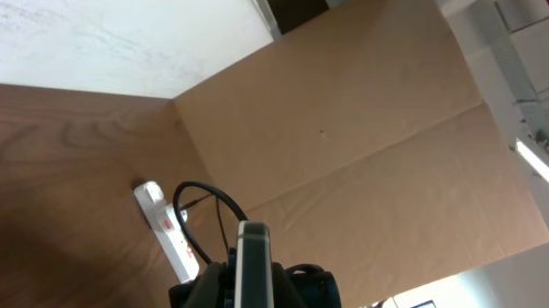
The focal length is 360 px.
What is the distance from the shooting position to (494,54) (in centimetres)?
319.8

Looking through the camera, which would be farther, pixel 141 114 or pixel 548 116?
pixel 548 116

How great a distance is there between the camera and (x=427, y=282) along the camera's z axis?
40.34 inches

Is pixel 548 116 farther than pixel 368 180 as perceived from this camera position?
Yes

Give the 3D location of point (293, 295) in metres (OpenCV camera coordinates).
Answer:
(0.004, 0.030, 0.075)

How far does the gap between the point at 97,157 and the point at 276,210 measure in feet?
1.917

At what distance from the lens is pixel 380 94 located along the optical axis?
986 millimetres

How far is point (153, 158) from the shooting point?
2.635 ft

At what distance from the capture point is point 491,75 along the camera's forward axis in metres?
3.237

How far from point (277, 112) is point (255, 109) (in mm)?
66

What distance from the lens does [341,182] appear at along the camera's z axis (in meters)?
1.035

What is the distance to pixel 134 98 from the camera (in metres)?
0.850

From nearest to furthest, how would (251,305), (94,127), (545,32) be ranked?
(251,305), (94,127), (545,32)

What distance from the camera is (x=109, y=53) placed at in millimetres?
556

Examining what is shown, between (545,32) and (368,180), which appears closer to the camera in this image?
(368,180)

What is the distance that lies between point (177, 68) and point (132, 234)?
1.347ft

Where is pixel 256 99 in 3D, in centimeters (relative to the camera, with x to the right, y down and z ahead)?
(-5.3, -15.8, 104.2)

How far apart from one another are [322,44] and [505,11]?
8.799 ft

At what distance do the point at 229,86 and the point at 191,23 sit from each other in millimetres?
440

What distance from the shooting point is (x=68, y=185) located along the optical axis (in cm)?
51.1

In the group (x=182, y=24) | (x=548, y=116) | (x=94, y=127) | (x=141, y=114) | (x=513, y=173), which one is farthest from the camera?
(x=548, y=116)

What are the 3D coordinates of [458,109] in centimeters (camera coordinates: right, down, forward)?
(47.4, -11.6, 96.2)

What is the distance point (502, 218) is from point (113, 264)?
37.67 inches
